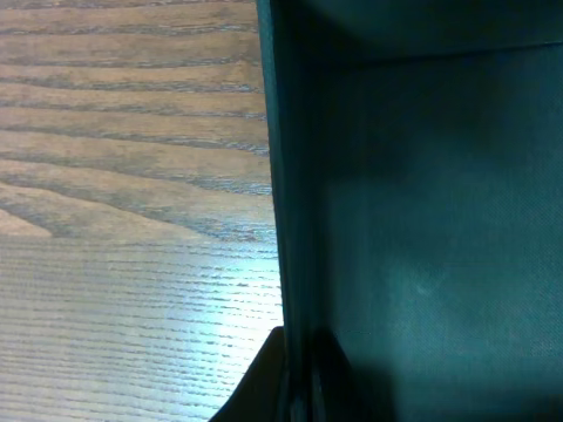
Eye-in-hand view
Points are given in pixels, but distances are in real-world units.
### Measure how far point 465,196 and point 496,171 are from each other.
approx. 0.5 inches

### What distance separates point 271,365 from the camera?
approx. 2.8 inches

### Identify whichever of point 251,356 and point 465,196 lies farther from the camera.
point 251,356

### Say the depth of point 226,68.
approx. 5.8 inches

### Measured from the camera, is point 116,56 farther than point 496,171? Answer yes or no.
yes

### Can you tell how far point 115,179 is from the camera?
approx. 6.4 inches

